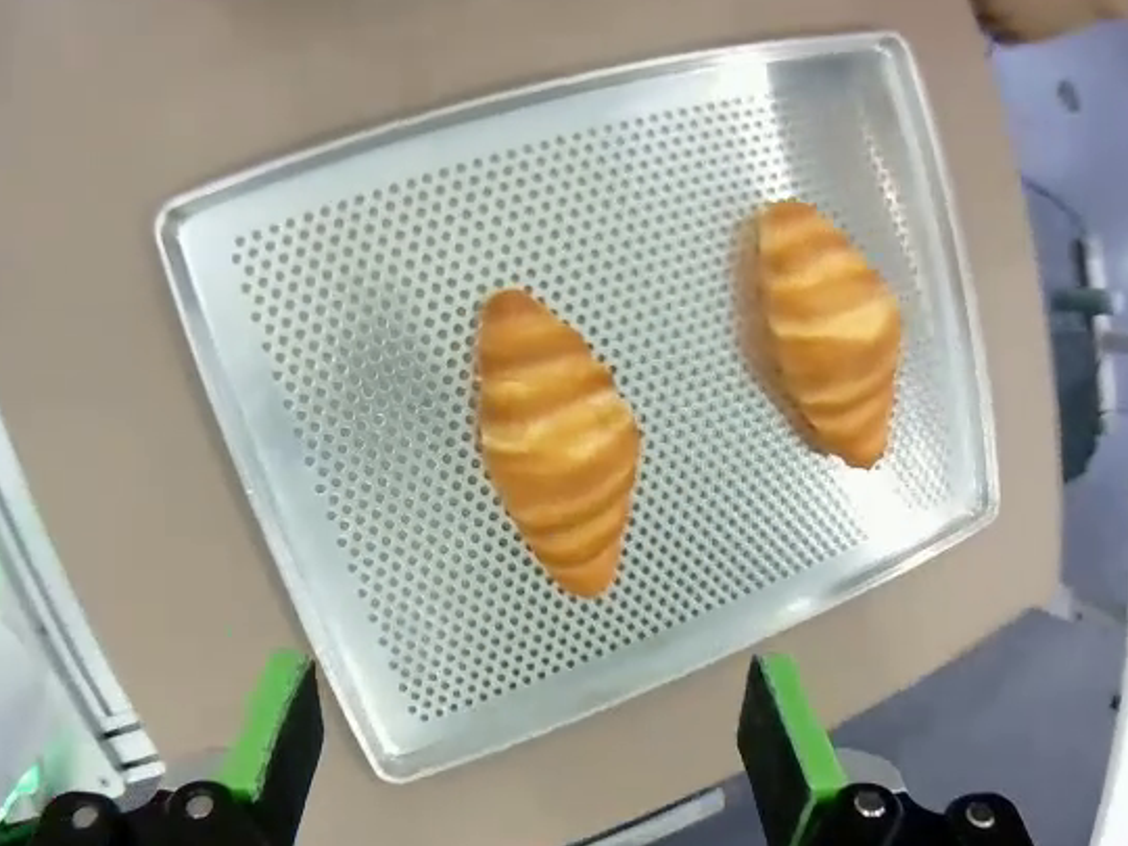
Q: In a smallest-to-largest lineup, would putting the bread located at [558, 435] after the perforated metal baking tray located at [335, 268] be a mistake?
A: Yes.
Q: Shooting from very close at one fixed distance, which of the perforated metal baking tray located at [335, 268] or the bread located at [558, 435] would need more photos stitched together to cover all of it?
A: The perforated metal baking tray.
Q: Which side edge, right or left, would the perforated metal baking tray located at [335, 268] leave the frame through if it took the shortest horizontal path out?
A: Left.
